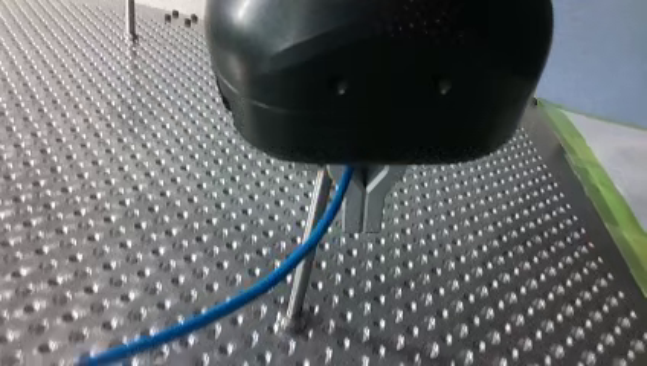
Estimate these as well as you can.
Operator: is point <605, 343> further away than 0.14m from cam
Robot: yes
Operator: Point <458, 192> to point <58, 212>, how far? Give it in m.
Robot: 0.316m
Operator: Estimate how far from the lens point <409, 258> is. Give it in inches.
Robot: 12.9in
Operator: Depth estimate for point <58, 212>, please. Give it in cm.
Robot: 29.7cm
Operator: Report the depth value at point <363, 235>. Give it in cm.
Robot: 33.9cm
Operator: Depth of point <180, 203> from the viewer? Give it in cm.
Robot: 33.0cm
